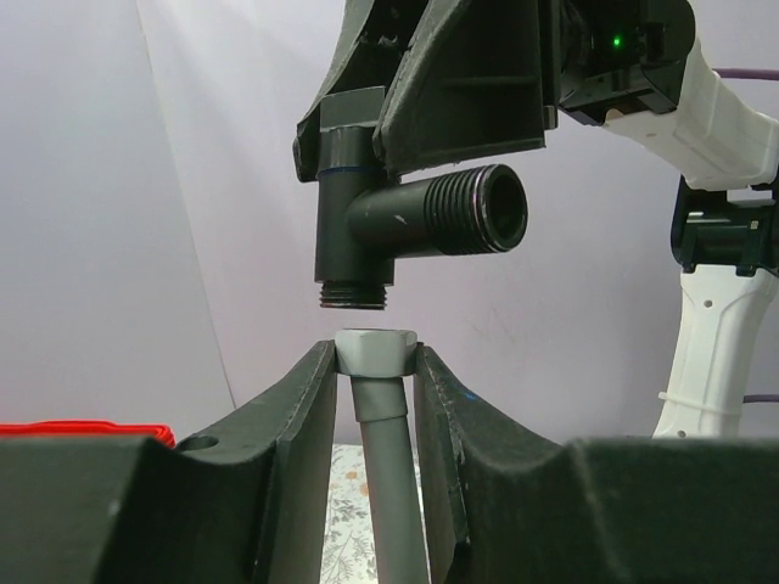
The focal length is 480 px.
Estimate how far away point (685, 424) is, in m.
0.42
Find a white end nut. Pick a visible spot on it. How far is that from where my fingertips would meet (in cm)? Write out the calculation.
Where the fingertips would meet: pixel (375, 354), depth ≈ 14.9 cm
White end nut: pixel (369, 353), depth ≈ 13.5 cm
Ahead = object depth - fingertip depth = 13.5 - 14.9 = -1.4 cm
Right of the fingertips ≈ -0.2 cm
Down from the fingertips ≈ -0.2 cm
Distance = sqrt(ahead^2 + right^2 + down^2) = sqrt((-1.4)^2 + (-0.2)^2 + (-0.2)^2) = 1.4 cm
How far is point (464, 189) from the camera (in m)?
0.10
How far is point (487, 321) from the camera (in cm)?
76.0
